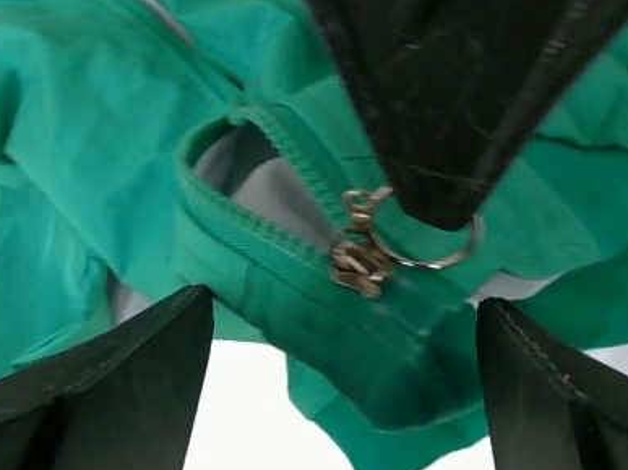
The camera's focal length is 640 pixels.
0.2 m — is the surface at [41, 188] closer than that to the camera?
no
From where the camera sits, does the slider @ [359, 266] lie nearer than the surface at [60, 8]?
yes
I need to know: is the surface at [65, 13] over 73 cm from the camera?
no
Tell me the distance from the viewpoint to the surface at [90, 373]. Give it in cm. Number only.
9.7
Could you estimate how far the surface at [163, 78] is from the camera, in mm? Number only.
319
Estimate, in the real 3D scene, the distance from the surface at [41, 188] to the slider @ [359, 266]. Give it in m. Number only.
0.242
